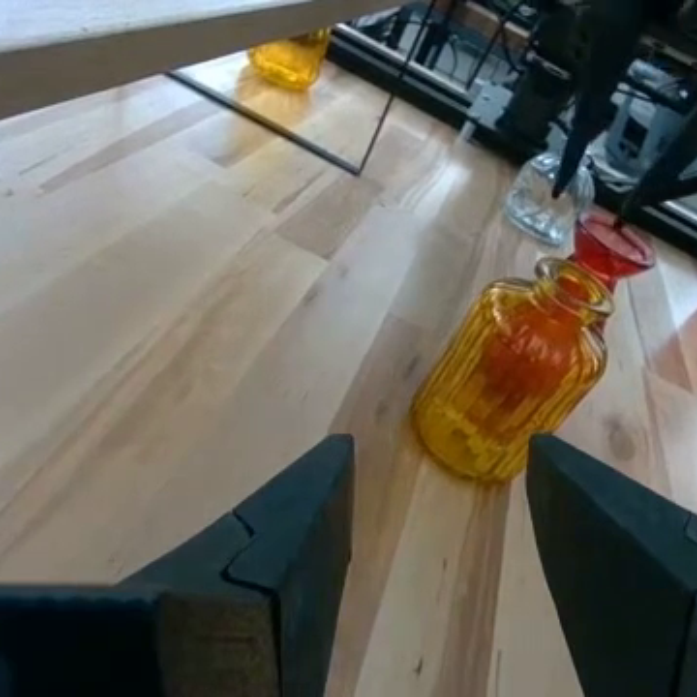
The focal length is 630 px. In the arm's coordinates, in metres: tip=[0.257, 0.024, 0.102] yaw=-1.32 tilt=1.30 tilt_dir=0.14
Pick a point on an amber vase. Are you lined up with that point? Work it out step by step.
Amber vase: pixel (519, 366)
Where the gripper would land if it went straight down: below the picture
Gap right in the picture: about 0.065 m
Gap up in the picture: about 0.121 m
Picture right, in the arm's axes = (cos(yaw), sin(yaw)) = (cos(-1.32), sin(-1.32)) = (0.248, -0.969)
Picture up, in the arm's axes = (-sin(yaw), cos(yaw)) = (0.969, 0.248)
Move = gap right * picture right + gap up * picture up = 0.065 * (0.248, -0.969) + 0.121 * (0.969, 0.248) = (0.133, -0.033) m
Goal = tip + move = (0.257, 0.024) + (0.133, -0.033) = (0.390, -0.009) m
Length of the move = sqrt(0.133^2 + (-0.033)^2) = 0.137 m
Lined up (within 0.02 m)? 0.137 >= 0.02, so no
